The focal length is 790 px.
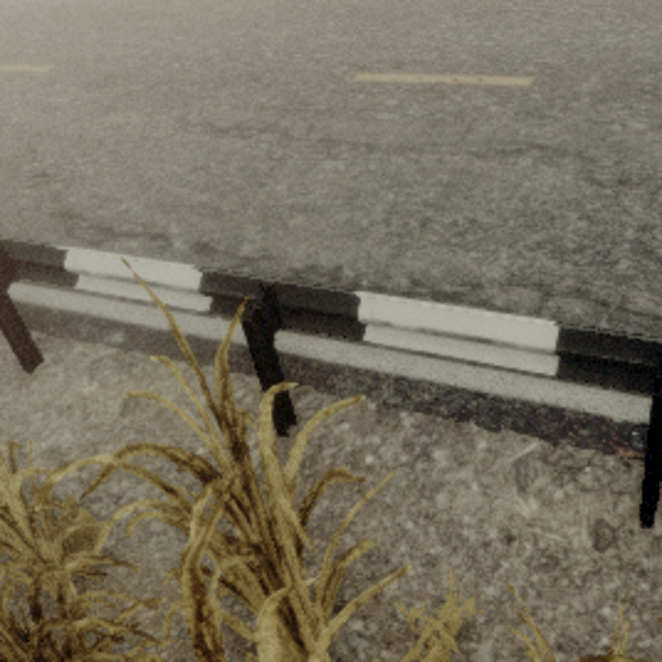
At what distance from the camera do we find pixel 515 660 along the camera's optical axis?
338 cm

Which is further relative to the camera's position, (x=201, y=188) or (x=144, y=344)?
(x=201, y=188)

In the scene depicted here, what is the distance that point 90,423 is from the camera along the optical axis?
5012 mm

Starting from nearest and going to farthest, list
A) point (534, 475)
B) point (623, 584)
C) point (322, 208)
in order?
point (623, 584) < point (534, 475) < point (322, 208)

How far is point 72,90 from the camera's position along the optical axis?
8.88m

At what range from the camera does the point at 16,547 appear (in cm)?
357

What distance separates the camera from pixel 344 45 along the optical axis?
8.51 metres

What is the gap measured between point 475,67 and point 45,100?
4.73 metres

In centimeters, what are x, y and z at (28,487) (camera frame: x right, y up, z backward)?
(-175, -90, -469)

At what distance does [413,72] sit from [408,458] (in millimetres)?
4622

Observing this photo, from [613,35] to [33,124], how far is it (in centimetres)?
595

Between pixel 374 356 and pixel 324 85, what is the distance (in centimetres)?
396

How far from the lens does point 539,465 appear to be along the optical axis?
407 centimetres

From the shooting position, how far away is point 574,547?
3726 mm

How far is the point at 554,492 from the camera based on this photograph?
3.95 meters

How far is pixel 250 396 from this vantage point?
192 inches

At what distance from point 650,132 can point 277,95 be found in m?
3.58

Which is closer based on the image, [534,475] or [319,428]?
[534,475]

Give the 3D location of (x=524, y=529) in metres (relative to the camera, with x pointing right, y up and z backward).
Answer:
(0.95, -0.96, -3.84)

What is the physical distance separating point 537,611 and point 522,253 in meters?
2.44

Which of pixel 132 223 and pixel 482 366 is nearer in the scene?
pixel 482 366

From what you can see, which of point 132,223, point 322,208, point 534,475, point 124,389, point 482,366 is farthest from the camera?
point 132,223

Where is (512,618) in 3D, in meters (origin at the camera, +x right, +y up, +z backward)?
(0.81, -1.27, -3.52)
